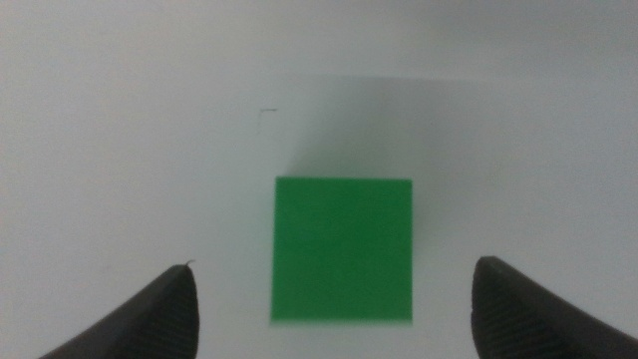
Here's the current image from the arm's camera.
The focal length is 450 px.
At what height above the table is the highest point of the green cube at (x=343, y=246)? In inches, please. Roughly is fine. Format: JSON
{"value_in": 2}
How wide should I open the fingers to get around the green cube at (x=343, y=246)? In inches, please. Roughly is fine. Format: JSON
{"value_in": 2}
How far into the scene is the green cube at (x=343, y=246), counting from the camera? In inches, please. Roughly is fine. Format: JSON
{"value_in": 6}
